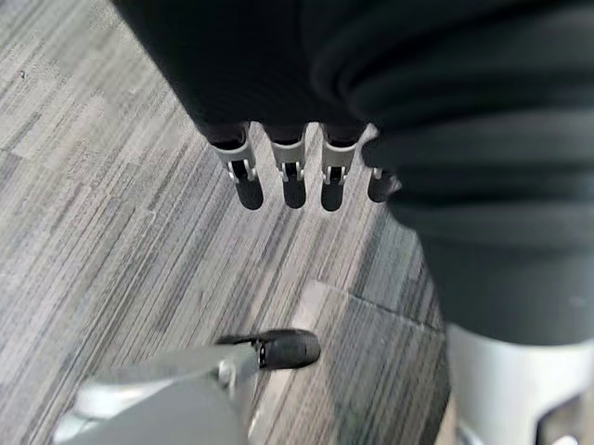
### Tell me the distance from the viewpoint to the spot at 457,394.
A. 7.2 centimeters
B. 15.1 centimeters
A. 7.2 centimeters

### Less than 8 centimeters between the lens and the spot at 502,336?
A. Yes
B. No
A. Yes

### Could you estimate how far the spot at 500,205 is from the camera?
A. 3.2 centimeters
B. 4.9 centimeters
B. 4.9 centimeters

